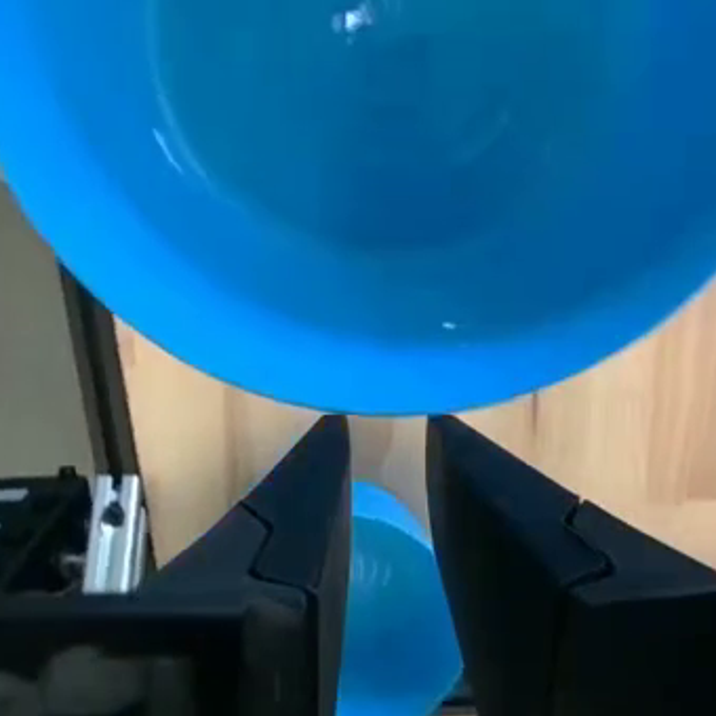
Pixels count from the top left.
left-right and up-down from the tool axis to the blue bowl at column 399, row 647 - 1 in right, then 7 in down
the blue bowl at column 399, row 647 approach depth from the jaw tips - 6 in
